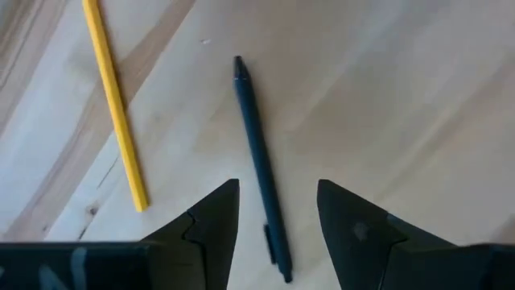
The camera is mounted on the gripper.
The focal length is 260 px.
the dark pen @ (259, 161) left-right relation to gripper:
left
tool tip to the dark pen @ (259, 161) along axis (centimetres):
4
